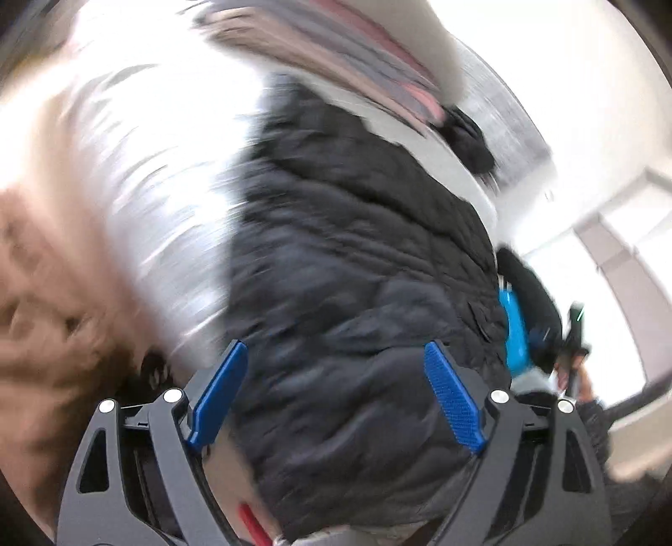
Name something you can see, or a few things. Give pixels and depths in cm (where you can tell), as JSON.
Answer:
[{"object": "brown fuzzy mass", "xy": [50, 294]}, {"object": "black quilted puffer jacket", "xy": [356, 260], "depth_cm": 24.0}]

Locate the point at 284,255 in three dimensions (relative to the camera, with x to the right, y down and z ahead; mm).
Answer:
(-38, -15, 198)

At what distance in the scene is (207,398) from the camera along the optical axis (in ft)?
0.226

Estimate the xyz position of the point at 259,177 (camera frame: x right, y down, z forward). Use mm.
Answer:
(-66, -87, 212)

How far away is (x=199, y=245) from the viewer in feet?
0.563

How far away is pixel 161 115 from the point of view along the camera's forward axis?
176 millimetres

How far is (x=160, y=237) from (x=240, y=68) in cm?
36.8

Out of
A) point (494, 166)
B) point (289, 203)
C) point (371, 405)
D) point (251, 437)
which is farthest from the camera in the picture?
point (494, 166)

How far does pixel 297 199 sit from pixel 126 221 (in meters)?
0.160

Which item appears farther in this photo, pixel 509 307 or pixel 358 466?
pixel 509 307

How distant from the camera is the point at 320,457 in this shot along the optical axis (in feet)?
0.472

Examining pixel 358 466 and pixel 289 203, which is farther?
pixel 289 203

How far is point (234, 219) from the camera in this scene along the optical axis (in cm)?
18.4

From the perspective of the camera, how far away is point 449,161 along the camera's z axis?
3.090 ft

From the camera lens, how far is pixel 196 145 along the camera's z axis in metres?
0.186

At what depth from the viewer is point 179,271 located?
0.169 metres

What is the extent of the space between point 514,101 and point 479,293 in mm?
1928

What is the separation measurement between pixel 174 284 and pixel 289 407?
122 mm
